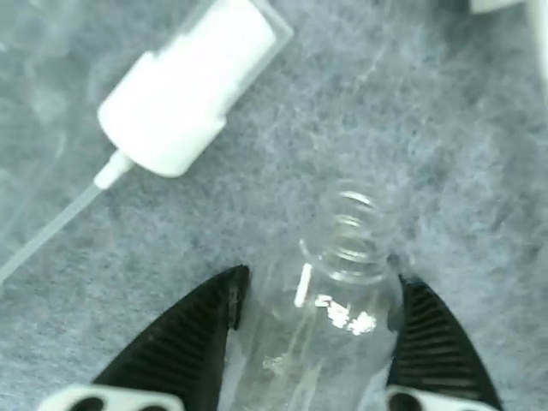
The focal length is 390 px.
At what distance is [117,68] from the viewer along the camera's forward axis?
0.092 meters

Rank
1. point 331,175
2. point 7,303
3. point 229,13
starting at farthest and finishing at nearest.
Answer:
point 7,303, point 331,175, point 229,13

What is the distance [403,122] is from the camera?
0.312 feet

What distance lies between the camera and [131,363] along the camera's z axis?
0.083m

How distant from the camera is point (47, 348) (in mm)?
142

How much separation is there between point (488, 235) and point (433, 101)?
4.3 centimetres

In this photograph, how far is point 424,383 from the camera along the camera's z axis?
0.083 metres

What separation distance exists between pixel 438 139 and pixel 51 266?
120 mm

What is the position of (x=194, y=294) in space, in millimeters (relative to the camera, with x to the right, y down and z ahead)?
(-25, 25, 107)

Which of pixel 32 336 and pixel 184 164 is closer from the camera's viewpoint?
pixel 184 164

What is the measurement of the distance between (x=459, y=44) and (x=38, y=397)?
0.633 feet

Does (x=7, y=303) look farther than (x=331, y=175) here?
Yes

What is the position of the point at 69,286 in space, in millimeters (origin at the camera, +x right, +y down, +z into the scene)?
(-70, 26, 126)

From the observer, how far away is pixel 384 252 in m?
0.109

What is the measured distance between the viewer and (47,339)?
0.139m

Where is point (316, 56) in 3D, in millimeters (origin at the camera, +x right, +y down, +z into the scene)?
(7, -34, 89)

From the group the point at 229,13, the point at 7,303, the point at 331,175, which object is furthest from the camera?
the point at 7,303

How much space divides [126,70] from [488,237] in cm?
10.5

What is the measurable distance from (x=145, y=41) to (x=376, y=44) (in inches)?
2.07

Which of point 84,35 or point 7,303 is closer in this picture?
point 84,35

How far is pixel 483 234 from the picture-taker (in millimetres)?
108

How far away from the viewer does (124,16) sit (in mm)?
87

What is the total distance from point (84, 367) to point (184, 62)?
0.413 feet
